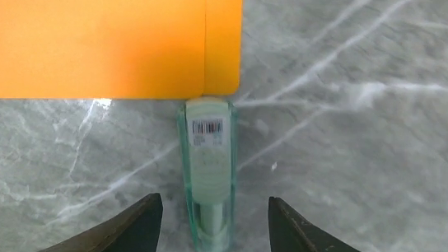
The gripper's remaining advance to be level with the orange book at (55,30) is 0.040 m.
In this image, the orange book at (55,30) sits on the gripper's left.
